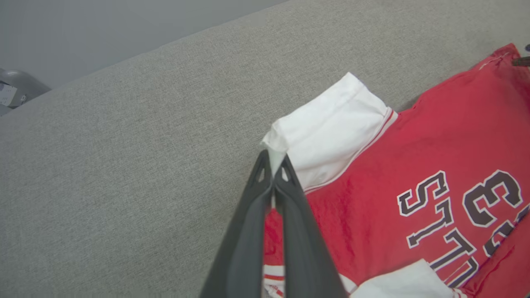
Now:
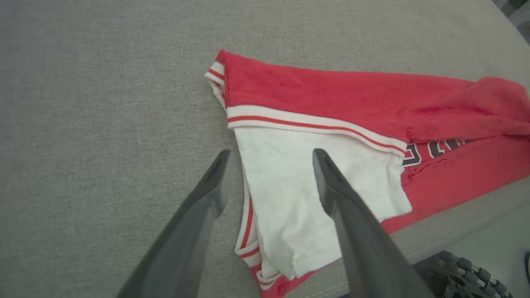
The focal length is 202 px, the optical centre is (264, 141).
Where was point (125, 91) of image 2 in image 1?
out of view
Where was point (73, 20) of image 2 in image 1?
[108, 254]
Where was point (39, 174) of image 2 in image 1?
out of view
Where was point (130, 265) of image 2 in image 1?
out of view
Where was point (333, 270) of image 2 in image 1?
out of view
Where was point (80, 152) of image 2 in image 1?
out of view
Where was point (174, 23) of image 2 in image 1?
[202, 219]
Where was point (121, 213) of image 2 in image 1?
out of view
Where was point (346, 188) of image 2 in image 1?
on the gripper
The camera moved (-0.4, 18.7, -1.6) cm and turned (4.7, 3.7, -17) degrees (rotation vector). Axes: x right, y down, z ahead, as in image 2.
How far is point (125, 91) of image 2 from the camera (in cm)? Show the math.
Match in image 1: out of view, so can't triangulate
Depth by eye ≈ 16.8 cm
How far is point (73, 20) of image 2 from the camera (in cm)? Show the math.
Match in image 1: (108, 254)
Lens distortion: too large to triangulate
Depth by eye ≈ 18.1 cm
